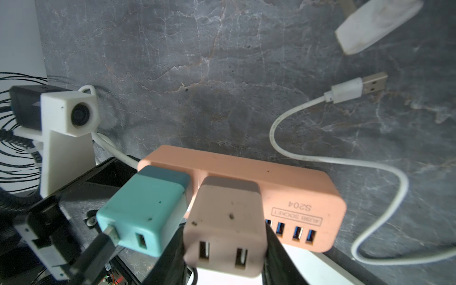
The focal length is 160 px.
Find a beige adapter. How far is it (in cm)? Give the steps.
Location: (225, 240)
Edges: (188, 218), (265, 232)
Size in the image = √((265 − 188)² + (232 − 218)²) = 78 px
Real size ≈ 3.8 cm
Distance from the camera = focal length × real size / size in the image = 160 × 3.8 / 78 = 7.8 cm
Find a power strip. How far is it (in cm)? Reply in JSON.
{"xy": [304, 207], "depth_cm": 10.9}
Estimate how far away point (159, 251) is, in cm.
8.9
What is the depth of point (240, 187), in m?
0.105
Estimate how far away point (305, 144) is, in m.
0.137
